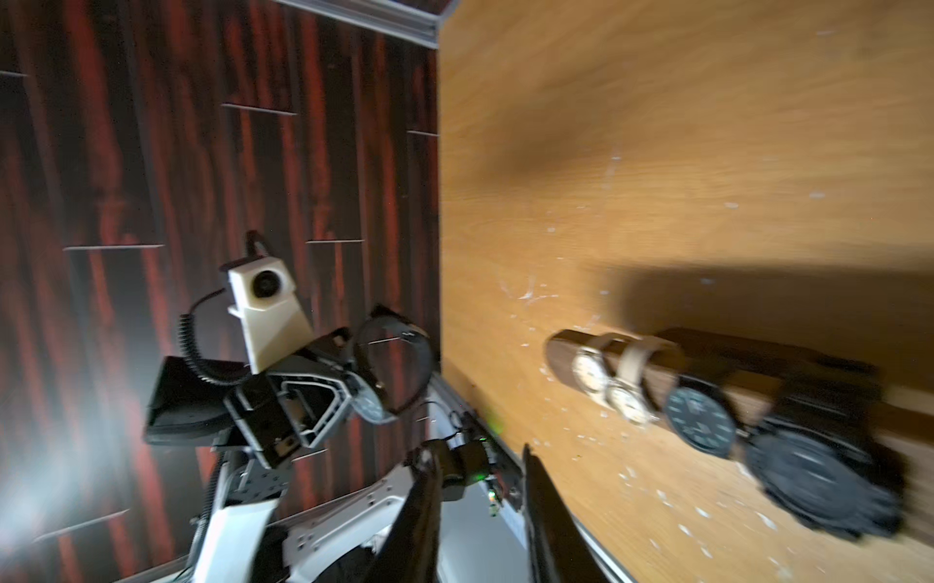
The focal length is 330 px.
1. Am I to the right of the black watch located at x=698, y=411, meaning I should slide left?
a) No b) Yes
a
2. How far should I advance the hand so its fingertips are level with the black watch located at x=698, y=411?
a) 7.9 cm b) 5.2 cm
a
